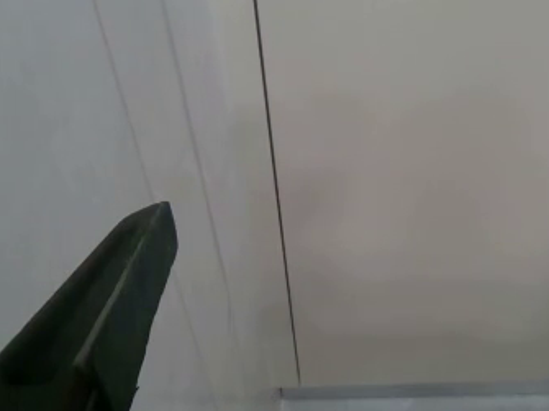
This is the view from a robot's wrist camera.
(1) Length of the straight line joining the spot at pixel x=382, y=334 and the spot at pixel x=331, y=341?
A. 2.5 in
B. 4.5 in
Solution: A. 2.5 in
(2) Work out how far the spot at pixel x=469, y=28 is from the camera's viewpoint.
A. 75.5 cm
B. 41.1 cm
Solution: B. 41.1 cm
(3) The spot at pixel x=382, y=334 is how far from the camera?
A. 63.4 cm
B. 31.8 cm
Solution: A. 63.4 cm
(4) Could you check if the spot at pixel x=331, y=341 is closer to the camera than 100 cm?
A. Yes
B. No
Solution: A. Yes
